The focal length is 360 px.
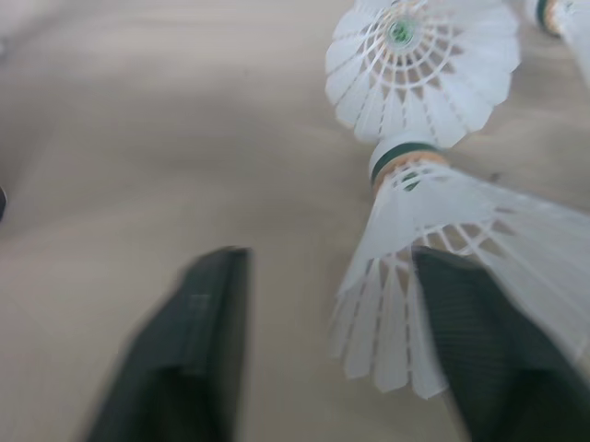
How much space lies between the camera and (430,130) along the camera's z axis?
5.45 inches

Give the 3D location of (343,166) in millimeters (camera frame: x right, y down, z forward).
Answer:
(18, -23, 142)

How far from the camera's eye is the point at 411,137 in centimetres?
13.4

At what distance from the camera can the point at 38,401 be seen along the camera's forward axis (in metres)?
0.107

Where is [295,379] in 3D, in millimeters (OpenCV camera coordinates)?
(0, 38, 87)

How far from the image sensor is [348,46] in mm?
148

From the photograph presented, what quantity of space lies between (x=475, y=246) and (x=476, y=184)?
2.2cm

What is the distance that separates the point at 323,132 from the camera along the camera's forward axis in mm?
155

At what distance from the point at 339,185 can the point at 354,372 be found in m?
0.070

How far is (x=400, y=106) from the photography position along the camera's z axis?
14.3 centimetres

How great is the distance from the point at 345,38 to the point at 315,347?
0.124 m

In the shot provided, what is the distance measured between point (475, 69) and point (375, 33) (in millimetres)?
42

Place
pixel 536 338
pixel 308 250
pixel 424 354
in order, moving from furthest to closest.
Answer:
pixel 308 250 → pixel 424 354 → pixel 536 338

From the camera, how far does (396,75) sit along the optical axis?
144 mm

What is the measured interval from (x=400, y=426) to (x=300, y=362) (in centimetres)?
2.7

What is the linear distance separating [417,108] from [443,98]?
0.011 metres

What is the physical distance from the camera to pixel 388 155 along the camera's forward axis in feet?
0.432

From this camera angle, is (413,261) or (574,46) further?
(574,46)

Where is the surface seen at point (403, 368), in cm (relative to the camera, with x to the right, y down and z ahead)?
(2.6, 3.5, 8.6)

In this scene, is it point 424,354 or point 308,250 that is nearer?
point 424,354

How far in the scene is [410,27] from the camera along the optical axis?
0.468 feet

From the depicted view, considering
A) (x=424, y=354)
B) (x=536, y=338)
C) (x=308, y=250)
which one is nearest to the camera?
(x=536, y=338)

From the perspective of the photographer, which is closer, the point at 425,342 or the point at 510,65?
the point at 425,342
